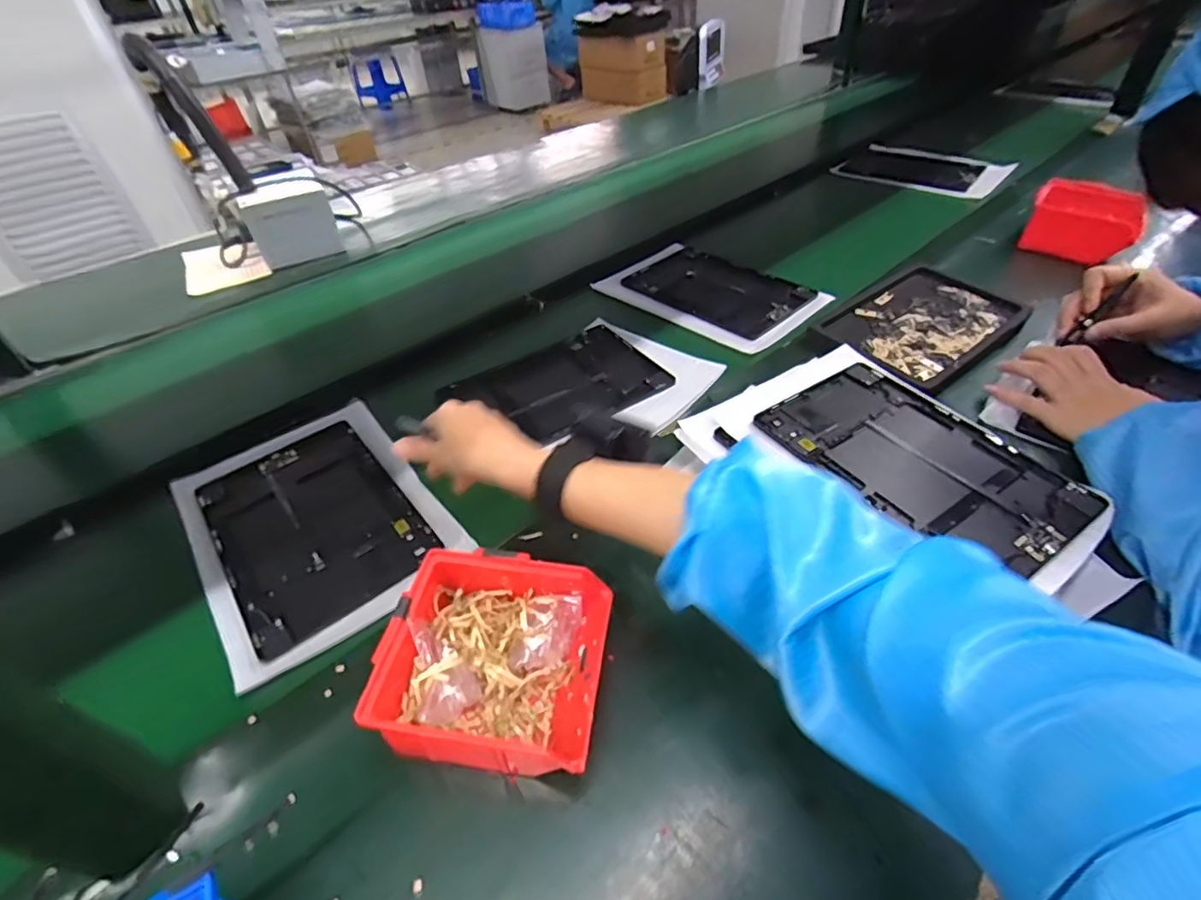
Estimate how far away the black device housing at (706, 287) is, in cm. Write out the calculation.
Endpoints: (621, 280), (816, 294)
Physical span ≈ 27.9 cm
Span in pixels = √((816 - 621)² + (294 - 280)²) = 196 px
Focal length ≈ 560 px
Distance = focal length · physical span / span in pixels = 560 · 27.9 / 196 = 79.7 cm
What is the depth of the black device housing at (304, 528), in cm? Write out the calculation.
Endpoints: (236, 605), (420, 513)
Physical span ≈ 19.2 cm
Span in pixels = √((420 - 236)² + (605 - 513)²) = 206 px
Distance = focal length · physical span / span in pixels = 560 · 19.2 / 206 = 52.2 cm
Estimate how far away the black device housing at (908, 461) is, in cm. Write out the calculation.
Endpoints: (793, 395), (1074, 550)
Physical span ≈ 28.2 cm
Span in pixels = √((1074 - 793)² + (550 - 395)²) = 321 px
Distance = focal length · physical span / span in pixels = 560 · 28.2 / 321 = 49.2 cm
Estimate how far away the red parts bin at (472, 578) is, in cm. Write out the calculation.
Endpoints: (374, 651), (598, 690)
Physical span ≈ 15.2 cm
Span in pixels = √((598 - 374)² + (690 - 651)²) = 227 px
Distance = focal length · physical span / span in pixels = 560 · 15.2 / 227 = 37.5 cm
